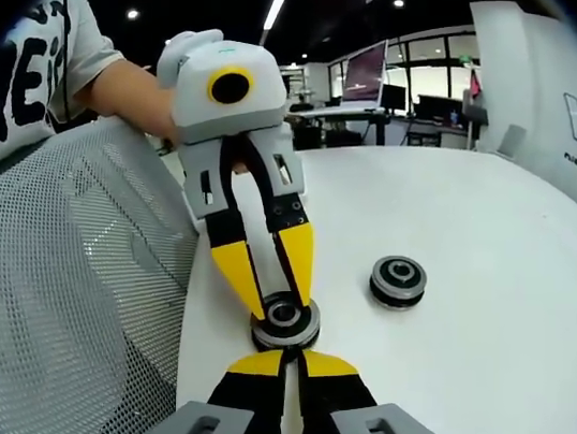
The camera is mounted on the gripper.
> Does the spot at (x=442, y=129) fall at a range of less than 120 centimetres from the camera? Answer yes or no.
No.
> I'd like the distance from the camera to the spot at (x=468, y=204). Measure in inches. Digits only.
10.1
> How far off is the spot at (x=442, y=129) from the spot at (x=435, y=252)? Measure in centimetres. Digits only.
201.5
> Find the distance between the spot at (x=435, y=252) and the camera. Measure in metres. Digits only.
0.180
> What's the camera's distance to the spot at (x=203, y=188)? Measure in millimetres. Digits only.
139
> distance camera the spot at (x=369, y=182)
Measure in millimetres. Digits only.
341
